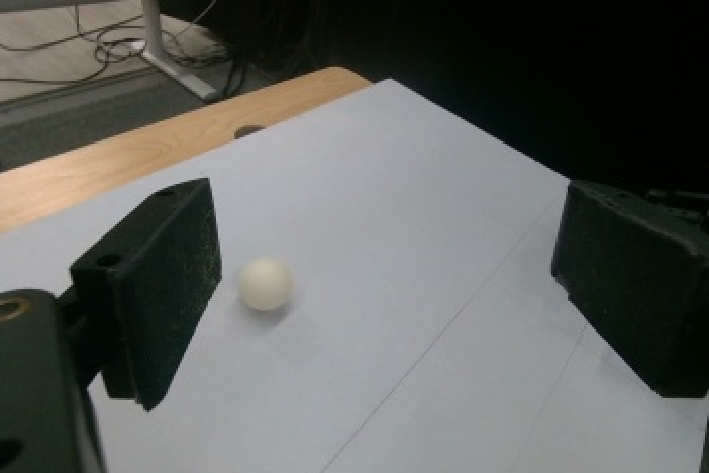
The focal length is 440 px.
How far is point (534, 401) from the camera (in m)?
0.33
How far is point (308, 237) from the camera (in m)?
0.40
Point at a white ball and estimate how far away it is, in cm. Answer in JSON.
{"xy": [265, 275], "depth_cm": 31.8}
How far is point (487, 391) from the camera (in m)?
0.33
